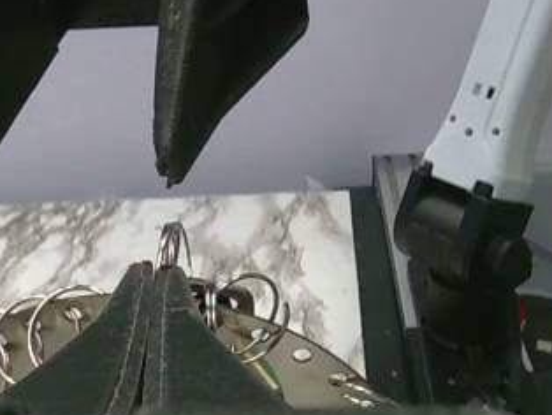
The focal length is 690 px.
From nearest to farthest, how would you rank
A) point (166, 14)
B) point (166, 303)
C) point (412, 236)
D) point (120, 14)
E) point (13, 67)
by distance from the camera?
point (166, 303) < point (166, 14) < point (13, 67) < point (120, 14) < point (412, 236)

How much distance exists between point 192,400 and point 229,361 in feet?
0.050

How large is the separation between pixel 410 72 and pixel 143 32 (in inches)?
11.94

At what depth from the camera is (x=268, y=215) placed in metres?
0.770

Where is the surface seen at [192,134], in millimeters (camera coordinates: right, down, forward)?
(-21, -18, 168)

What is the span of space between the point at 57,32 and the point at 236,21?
7.4cm

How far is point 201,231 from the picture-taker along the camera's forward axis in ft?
2.476

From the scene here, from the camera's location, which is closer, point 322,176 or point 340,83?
point 340,83

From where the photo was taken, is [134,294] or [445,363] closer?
[134,294]

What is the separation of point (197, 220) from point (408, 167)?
260mm

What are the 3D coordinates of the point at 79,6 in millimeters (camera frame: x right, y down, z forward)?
(-67, -69, 226)

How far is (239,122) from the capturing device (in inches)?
32.39

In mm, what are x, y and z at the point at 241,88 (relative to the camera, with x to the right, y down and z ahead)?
(-10, -33, 194)

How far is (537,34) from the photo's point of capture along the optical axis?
1.526 ft

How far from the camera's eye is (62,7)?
0.226 meters

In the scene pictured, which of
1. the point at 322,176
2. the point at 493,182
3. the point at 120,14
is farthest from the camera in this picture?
the point at 322,176

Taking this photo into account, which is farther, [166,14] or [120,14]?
[120,14]

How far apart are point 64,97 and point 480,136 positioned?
0.512m

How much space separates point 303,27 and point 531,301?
48.5cm

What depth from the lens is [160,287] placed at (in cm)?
12.6

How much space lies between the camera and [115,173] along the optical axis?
33.66 inches

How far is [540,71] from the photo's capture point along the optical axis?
473 mm

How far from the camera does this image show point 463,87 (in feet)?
1.632
